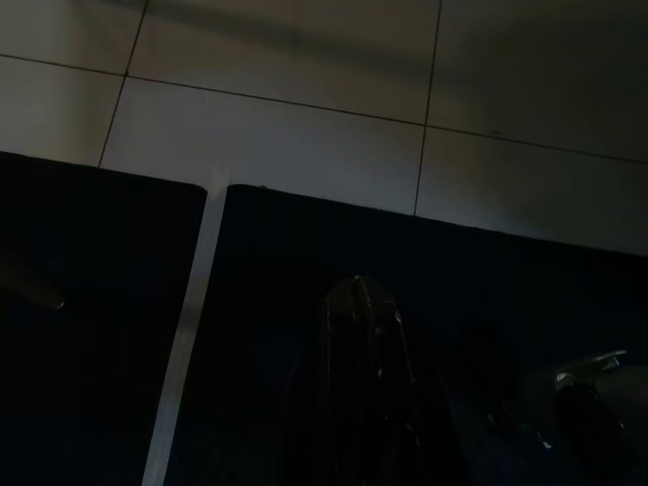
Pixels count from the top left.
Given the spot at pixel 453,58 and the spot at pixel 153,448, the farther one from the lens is the spot at pixel 453,58.
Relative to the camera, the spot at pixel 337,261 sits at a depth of 70.8 cm.
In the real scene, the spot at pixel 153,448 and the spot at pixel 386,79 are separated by 77.3 cm, point to point.
